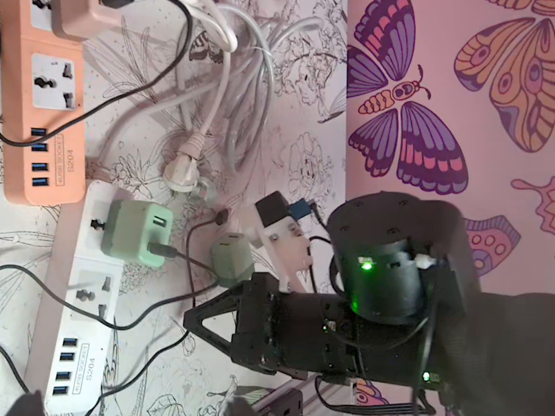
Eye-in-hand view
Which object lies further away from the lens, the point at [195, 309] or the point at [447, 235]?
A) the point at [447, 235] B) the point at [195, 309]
B

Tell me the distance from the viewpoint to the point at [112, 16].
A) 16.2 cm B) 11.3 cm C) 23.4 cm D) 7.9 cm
C

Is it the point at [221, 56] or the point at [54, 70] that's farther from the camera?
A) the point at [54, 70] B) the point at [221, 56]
B

